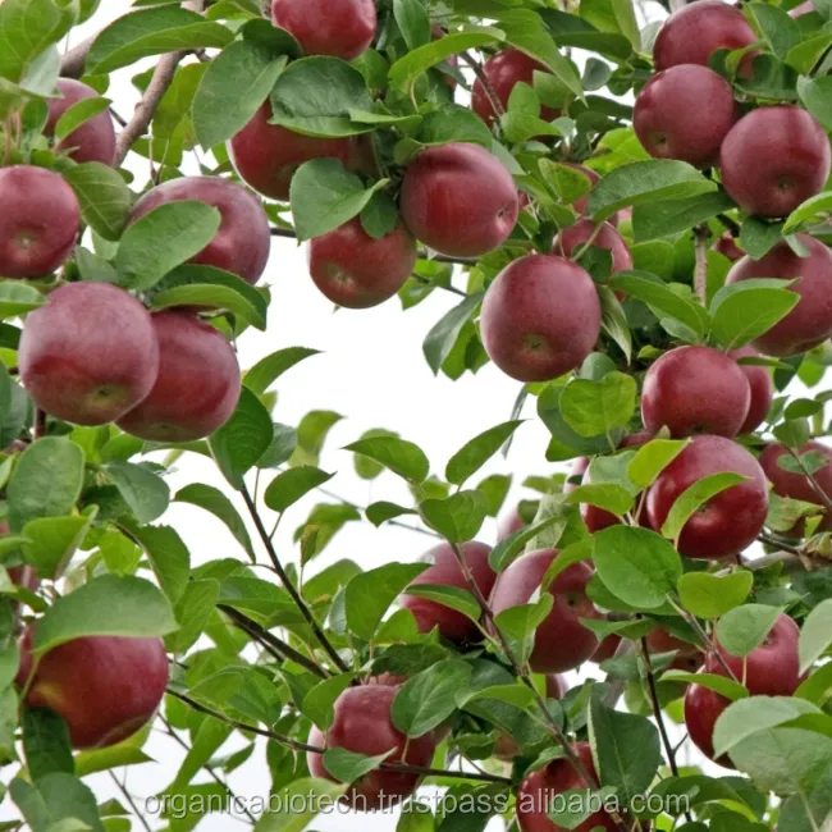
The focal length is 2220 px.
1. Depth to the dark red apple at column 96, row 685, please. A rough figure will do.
It's 114cm away.
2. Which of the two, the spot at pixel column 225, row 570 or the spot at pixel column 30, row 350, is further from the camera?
I'd go with the spot at pixel column 225, row 570.
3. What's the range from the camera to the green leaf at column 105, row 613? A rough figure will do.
The depth is 107cm.
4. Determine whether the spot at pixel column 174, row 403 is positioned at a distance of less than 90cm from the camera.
Nope
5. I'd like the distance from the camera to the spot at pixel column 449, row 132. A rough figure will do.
I'd say 130cm.
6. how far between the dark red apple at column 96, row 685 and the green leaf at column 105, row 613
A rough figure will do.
About 8cm.
